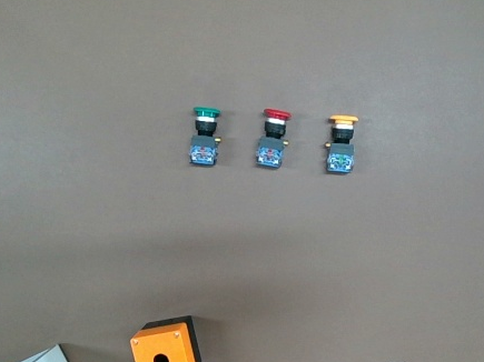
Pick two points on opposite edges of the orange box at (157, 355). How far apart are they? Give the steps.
True size ≈ 8.7 cm
Edges: (133, 361), (196, 348)
Size in the image = √((196 - 133)² + (361 - 348)²) = 64 px
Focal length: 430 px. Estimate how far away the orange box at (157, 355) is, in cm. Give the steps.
Distance from the camera = focal length · true size / size in the image = 430 · 8.7 / 64 = 58.5 cm
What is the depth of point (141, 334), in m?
0.600
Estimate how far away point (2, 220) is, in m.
0.644
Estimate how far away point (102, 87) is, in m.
0.617
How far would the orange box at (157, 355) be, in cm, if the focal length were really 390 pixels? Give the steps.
Distance from the camera = focal length · true size / size in the image = 390 · 8.7 / 64 = 53.0 cm
